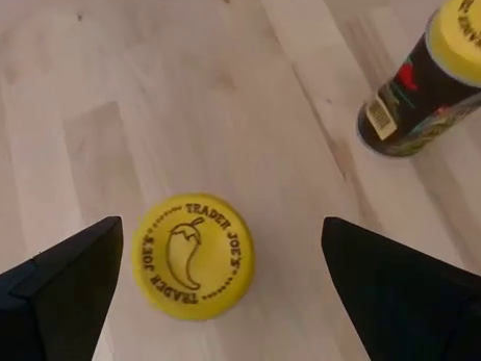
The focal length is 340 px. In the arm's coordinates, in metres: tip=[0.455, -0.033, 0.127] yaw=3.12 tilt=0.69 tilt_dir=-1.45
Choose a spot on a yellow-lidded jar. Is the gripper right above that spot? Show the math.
Yellow-lidded jar: at (193, 254)
Where the gripper would land: (226, 245)
Offset right in the image ≈ -0.013 m
Offset up in the image ≈ -0.003 m
Image right, in the arm's axes = (cos(yaw), sin(yaw)) = (cos(3.12), sin(3.12)) = (-1.000, 0.022)
Image up, in the arm's axes = (-sin(yaw), cos(yaw)) = (-0.022, -1.000)
Move = offset right × image right + offset up × image up = -0.013 × (-1.000, 0.022) + (-0.003) × (-0.022, -1.000) = (0.013, 0.003) m
Goal = tip + move = (0.455, -0.033) + (0.013, 0.003) = (0.468, -0.030) m
Length of the move = √(0.013² + 0.003²) = 0.013 m
Lined up (within 0.02 m)? 0.013 < 0.02, so yes
